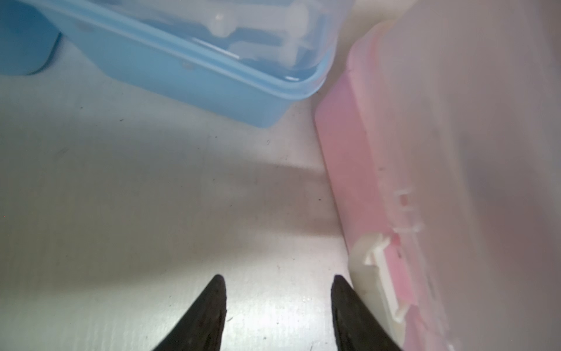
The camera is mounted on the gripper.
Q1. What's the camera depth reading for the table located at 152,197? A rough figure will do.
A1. 14 centimetres

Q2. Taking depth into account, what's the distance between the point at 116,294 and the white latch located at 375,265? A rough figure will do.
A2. 16 centimetres

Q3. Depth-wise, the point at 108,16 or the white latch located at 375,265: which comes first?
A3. The point at 108,16

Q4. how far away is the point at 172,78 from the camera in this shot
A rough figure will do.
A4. 12 centimetres

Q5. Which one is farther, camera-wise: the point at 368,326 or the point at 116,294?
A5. The point at 116,294

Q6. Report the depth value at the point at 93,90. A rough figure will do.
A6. 14 centimetres

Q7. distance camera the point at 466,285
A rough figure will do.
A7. 9 centimetres

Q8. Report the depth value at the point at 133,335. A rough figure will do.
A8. 13 centimetres

